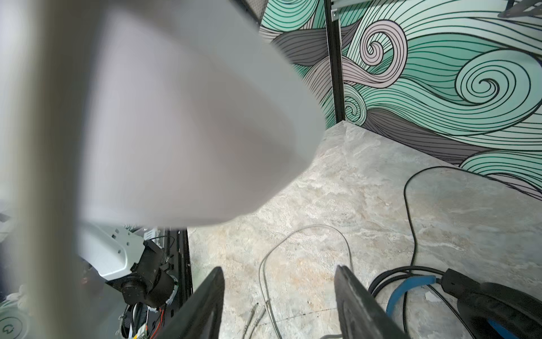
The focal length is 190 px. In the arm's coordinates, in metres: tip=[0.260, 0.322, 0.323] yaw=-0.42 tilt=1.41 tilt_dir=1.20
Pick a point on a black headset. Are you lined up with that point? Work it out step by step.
Black headset: pixel (498, 305)
Where the gripper would land if lowered vertically: below the image
Error right in the image ≈ 0.219 m
Error up in the image ≈ 0.043 m
Image right, in the arm's axes = (cos(yaw), sin(yaw)) = (cos(-0.42), sin(-0.42)) = (0.913, -0.408)
Image up, in the arm's axes = (-sin(yaw), cos(yaw)) = (0.408, 0.913)
Move = error right * image right + error up * image up = 0.219 * (0.913, -0.408) + 0.043 * (0.408, 0.913) = (0.217, -0.050) m
Goal = tip + move = (0.260, 0.322) + (0.217, -0.050) = (0.477, 0.272) m
Distance to move = sqrt(0.217^2 + (-0.050)^2) = 0.223 m
Lined up (within 0.02 m)? 0.223 >= 0.02, so no
